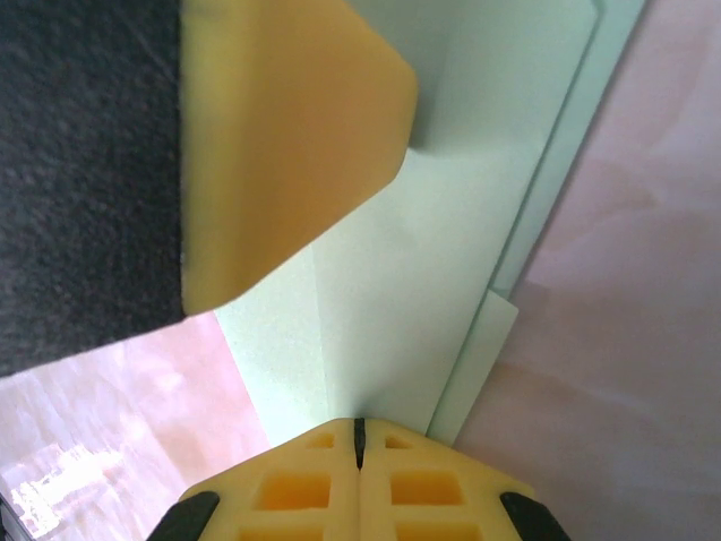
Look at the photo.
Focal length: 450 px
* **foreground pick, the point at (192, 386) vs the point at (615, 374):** the point at (615, 374)
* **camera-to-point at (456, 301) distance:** 7.5 centimetres
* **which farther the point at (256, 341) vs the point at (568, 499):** the point at (256, 341)
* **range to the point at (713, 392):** 5.8 centimetres
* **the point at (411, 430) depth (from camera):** 8.6 centimetres
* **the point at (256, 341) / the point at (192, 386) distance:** 3.5 centimetres
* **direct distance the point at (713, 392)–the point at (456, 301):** 3.7 centimetres
